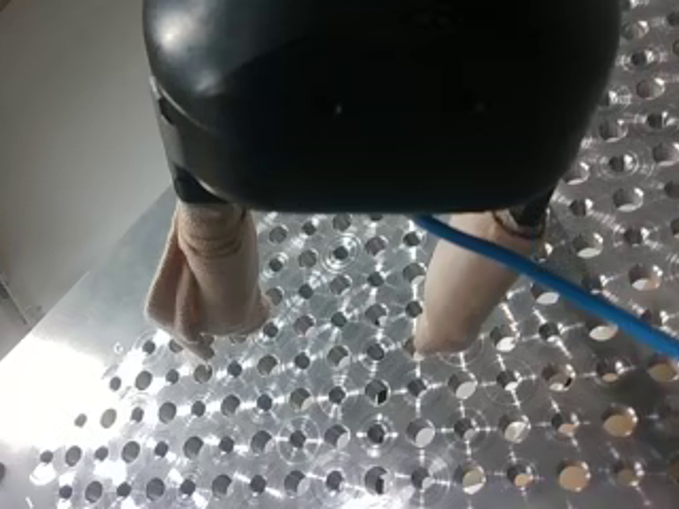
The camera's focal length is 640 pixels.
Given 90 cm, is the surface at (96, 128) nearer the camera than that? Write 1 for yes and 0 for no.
0
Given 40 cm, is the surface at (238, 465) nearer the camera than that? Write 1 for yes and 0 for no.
1
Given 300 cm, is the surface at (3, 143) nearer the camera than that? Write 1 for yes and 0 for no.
1
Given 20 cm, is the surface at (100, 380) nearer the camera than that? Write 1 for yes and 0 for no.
0
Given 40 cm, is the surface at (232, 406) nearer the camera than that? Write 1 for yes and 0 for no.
1
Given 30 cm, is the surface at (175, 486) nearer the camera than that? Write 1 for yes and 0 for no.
1
